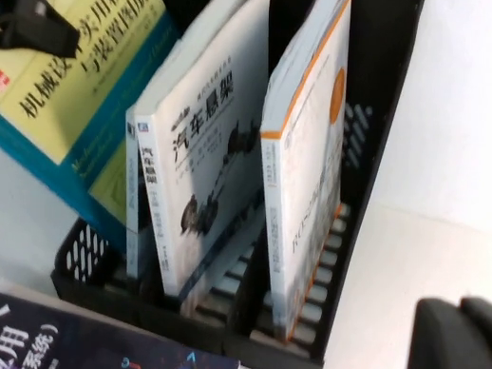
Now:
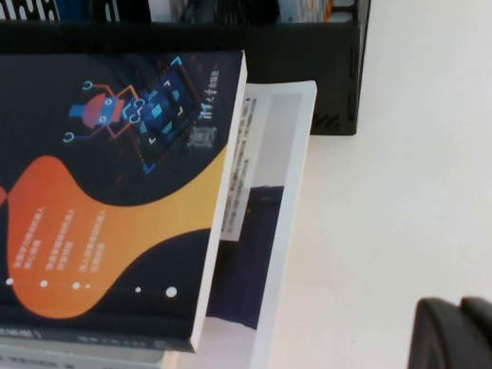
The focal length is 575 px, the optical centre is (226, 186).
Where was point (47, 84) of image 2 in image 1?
[97, 352]
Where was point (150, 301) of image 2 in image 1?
out of view
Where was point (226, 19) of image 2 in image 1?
[233, 319]
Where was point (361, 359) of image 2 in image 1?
out of view
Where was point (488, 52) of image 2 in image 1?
hidden
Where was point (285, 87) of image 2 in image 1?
out of view
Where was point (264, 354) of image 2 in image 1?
out of view
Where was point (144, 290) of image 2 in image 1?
out of view
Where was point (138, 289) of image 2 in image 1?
out of view
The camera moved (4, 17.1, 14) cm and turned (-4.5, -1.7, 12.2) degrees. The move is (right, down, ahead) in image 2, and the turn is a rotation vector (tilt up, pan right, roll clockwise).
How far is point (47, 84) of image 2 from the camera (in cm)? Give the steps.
Same point in image 1: (97, 352)
Lens distortion: small
Without the rotation = (97, 352) rotated by (4.5, 1.7, -12.2) degrees = (149, 325)
Parallax in y = 325 - 84 = 241 px
Pixels from centre = 325 - 186 = 139 px
Depth = (focal length × move down - pixels from centre × move ahead) / parallax = (575 × 17.1 - 139 × 14) / 241 = (9832.5 - 1946) / 241 = 7886.5 / 241 = 32.7 cm
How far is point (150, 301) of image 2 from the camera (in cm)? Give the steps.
Same point in image 1: out of view, so can't triangulate
Depth by eye ≈ 23.9 cm
